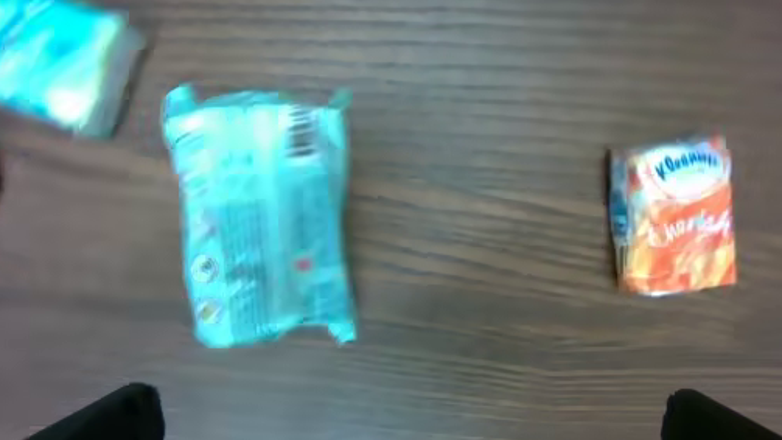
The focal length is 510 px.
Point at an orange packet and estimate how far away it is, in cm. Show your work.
Location: (670, 178)
Opposite edges: (667, 143), (676, 293)
Apparent span = √((676 - 667)² + (293 - 143)²) = 150 px
Real span ≈ 7.4 cm
Depth = focal length × real span / apparent span = 510 × 7.4 / 150 = 25.2 cm
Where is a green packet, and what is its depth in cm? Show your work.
Location: (257, 143)
Opposite edges: (255, 92), (262, 340)
Apparent span = √((262 - 255)² + (340 - 92)²) = 248 px
Real span ≈ 10.9 cm
Depth = focal length × real span / apparent span = 510 × 10.9 / 248 = 22.4 cm
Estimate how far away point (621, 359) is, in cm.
27.3
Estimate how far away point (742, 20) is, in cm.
25.1
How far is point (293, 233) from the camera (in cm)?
21.9
